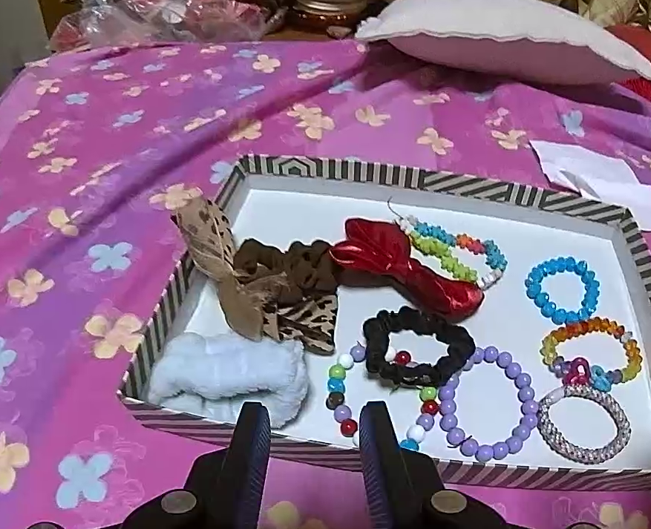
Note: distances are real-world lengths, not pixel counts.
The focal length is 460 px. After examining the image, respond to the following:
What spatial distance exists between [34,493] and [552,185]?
19.21 inches

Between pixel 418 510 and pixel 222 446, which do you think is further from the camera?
pixel 222 446

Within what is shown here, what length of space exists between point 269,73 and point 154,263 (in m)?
0.37

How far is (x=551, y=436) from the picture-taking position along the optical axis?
22.6cm

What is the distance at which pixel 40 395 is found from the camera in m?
0.25

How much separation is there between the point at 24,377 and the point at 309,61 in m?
0.53

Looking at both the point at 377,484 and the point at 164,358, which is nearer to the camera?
the point at 377,484

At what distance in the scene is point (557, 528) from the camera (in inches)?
7.52

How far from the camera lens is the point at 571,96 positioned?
0.54 m

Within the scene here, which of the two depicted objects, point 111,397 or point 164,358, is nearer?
point 164,358

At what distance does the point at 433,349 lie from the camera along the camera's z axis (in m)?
0.27

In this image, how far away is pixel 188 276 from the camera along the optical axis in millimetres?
287

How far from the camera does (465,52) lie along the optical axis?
49.4 centimetres

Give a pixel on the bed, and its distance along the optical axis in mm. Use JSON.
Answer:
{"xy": [5, 217], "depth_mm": 389}

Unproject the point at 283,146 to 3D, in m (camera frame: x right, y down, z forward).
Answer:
(-0.041, -0.117, 0.442)

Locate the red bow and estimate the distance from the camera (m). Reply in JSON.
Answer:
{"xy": [391, 257], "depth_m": 0.298}

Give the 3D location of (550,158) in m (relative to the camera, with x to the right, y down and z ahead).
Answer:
(0.233, -0.113, 0.425)

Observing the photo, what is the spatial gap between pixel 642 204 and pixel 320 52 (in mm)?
476

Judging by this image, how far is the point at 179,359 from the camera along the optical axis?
0.22 meters
